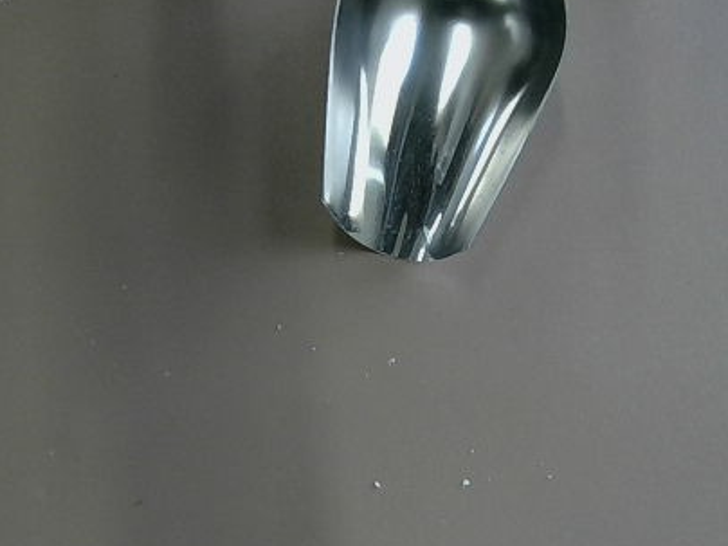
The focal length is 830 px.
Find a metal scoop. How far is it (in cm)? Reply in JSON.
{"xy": [436, 101], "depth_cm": 36.0}
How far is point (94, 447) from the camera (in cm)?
37.3
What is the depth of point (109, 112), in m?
0.38
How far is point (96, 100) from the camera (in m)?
0.38
